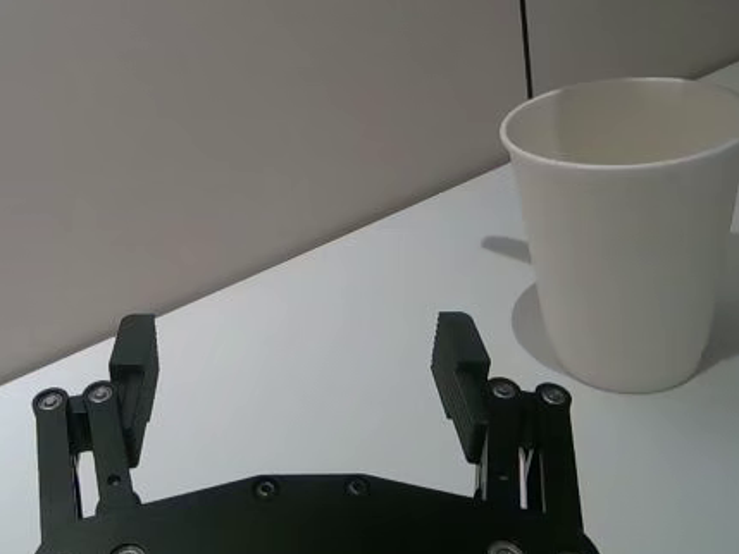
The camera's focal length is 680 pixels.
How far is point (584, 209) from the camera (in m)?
0.239
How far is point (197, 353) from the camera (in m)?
0.379
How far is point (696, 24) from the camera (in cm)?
54.1
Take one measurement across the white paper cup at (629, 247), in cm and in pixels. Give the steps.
Real size ≈ 13.2 cm
Opposite edges: (629, 80), (629, 391)
Apparent size = 391 − 80 = 311 px
